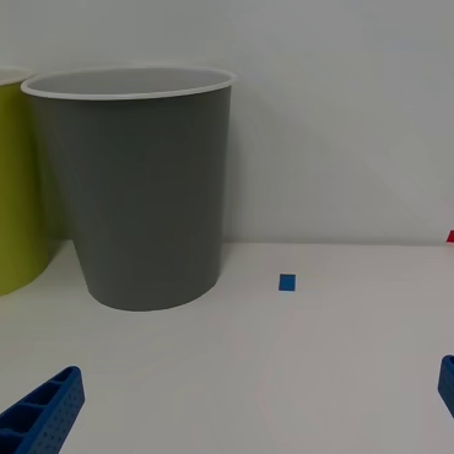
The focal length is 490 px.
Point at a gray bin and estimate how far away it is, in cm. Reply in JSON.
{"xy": [140, 177], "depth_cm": 43.9}
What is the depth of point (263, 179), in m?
0.634
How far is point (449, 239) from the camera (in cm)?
66.0
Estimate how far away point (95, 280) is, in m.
0.517
